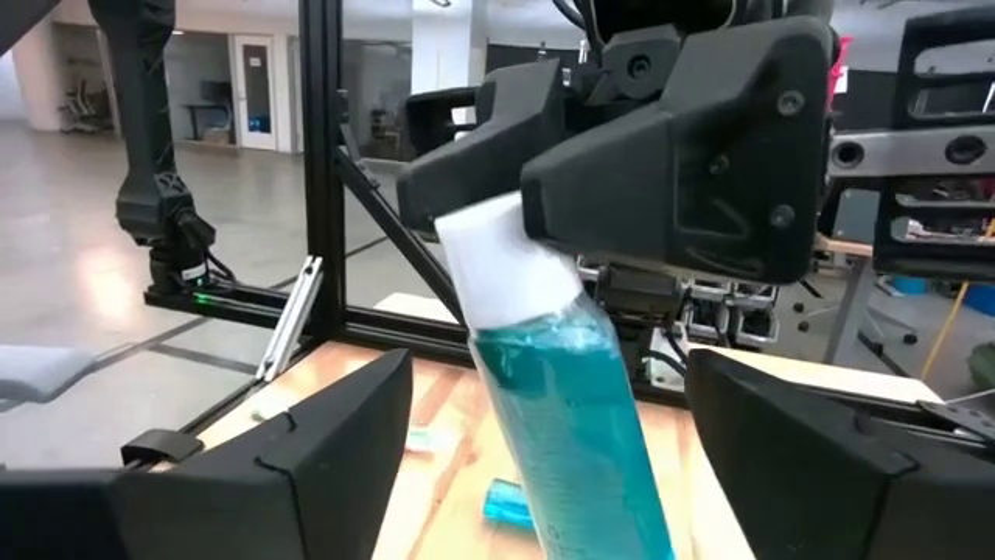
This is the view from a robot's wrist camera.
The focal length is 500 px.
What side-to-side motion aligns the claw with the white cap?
0.8 cm to the left.
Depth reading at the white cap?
Roughly 8.3 cm.
